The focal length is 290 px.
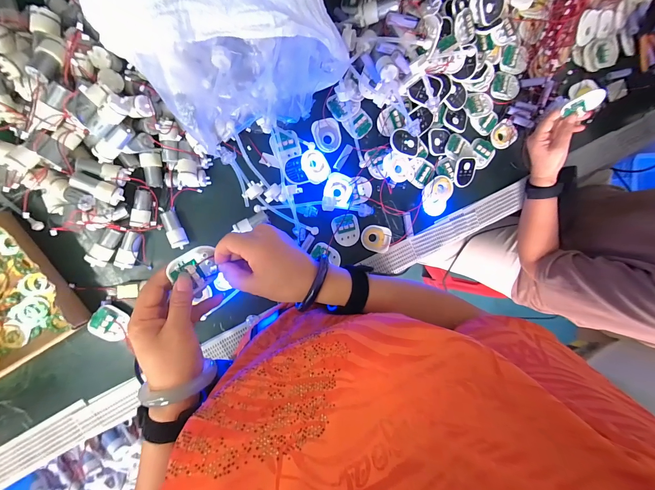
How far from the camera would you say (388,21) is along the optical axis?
1.417 ft

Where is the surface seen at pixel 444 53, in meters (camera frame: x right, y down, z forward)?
(0.200, -0.328, 0.495)

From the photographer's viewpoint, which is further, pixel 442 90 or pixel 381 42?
pixel 442 90

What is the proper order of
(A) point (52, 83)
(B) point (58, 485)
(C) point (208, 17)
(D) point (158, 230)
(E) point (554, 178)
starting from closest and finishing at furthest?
(C) point (208, 17) < (A) point (52, 83) < (D) point (158, 230) < (E) point (554, 178) < (B) point (58, 485)

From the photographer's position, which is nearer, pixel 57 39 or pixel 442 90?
pixel 57 39

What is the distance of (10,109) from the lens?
395 mm

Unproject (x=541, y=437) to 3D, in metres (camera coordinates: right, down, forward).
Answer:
(0.123, 0.111, 0.166)

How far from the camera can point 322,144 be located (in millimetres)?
521

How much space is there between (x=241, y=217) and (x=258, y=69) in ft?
0.76

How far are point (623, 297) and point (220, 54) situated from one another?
0.75 meters

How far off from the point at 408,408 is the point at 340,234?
1.209 feet

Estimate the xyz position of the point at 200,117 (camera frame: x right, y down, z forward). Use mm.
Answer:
(-197, -198, 447)

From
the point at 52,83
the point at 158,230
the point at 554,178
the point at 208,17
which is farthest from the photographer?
the point at 554,178

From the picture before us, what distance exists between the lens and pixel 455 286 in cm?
118.0

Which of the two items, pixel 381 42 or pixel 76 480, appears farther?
pixel 76 480

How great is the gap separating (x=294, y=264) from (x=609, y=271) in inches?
21.99

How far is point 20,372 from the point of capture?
46.6 cm

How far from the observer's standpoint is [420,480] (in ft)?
0.58

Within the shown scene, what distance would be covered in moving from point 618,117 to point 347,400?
2.742 ft

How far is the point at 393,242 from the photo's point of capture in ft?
1.84

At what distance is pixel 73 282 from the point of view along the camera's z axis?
1.557 ft

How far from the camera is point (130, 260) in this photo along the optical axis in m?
0.47

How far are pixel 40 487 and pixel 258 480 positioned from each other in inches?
33.31
